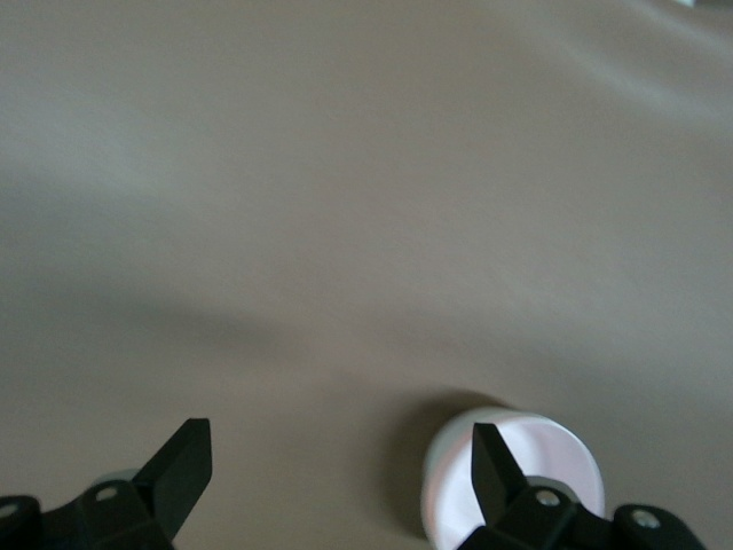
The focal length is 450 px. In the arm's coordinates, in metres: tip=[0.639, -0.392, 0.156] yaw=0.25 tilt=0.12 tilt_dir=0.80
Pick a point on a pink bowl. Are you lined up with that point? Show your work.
Pink bowl: at (540, 453)
Where the gripper would land: (334, 363)
Gap right in the picture: about 0.142 m
Gap up in the picture: about -0.065 m
Picture right, in the arm's axes = (cos(yaw), sin(yaw)) = (cos(0.25), sin(0.25)) = (0.969, 0.247)
Picture up, in the arm's axes = (-sin(yaw), cos(yaw)) = (-0.247, 0.969)
Move = gap right * picture right + gap up * picture up = 0.142 * (0.969, 0.247) + (-0.065) * (-0.247, 0.969) = (0.154, -0.028) m
New position = tip + move = (0.639, -0.392) + (0.154, -0.028) = (0.793, -0.420) m
Length of the move = sqrt(0.154^2 + (-0.028)^2) = 0.157 m
Lined up (within 0.02 m)? 0.157 >= 0.02, so no
